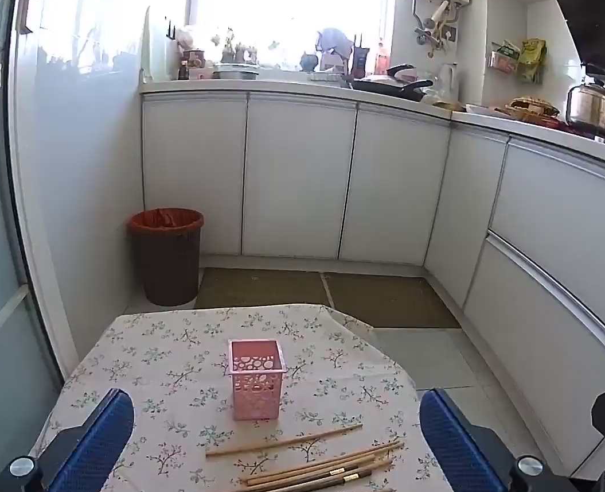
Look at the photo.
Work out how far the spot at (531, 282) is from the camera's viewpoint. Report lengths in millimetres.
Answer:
Estimated at 838 mm.
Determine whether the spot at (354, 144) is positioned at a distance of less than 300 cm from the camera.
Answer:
yes
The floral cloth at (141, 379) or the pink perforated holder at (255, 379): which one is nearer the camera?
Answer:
the pink perforated holder
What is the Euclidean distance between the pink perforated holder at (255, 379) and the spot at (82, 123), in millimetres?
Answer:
roughly 767 mm
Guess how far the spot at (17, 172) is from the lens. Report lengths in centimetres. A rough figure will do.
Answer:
37 cm, roughly.
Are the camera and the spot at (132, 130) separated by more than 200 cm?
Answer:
no
